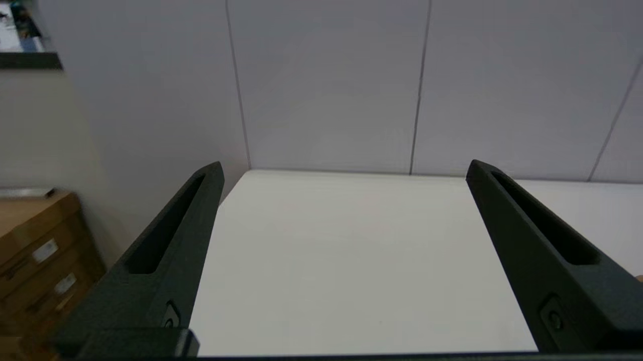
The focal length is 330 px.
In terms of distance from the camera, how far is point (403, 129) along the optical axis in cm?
72.6

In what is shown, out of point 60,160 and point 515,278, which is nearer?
point 515,278

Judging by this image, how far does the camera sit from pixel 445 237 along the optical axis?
0.563m

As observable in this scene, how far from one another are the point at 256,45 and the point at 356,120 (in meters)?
0.263

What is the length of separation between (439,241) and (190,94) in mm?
620

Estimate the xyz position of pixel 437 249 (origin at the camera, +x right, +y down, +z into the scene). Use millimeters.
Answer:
(185, 107, 537)

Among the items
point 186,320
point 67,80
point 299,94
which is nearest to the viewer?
point 186,320

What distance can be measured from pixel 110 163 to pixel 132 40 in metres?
0.351

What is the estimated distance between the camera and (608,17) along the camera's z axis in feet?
1.899

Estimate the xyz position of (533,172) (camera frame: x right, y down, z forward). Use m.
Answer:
(0.476, -0.028, 0.739)

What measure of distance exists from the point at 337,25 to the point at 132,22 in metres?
0.431

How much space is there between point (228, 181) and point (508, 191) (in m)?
0.807

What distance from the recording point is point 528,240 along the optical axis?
88mm

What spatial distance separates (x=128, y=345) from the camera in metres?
0.057

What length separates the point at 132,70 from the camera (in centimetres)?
72.6

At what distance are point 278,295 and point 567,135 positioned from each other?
0.682 m

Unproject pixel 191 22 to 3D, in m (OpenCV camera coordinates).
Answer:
(-0.276, -0.335, 0.661)

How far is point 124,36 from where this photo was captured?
0.689m

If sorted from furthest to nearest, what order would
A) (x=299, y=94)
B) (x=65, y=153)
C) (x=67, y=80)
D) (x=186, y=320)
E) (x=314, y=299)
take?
1. (x=65, y=153)
2. (x=67, y=80)
3. (x=299, y=94)
4. (x=314, y=299)
5. (x=186, y=320)

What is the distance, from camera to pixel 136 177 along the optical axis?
883mm

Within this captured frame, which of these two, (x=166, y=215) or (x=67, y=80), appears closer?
(x=166, y=215)

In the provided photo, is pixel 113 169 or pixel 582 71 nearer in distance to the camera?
pixel 582 71

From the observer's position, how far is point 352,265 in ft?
1.665
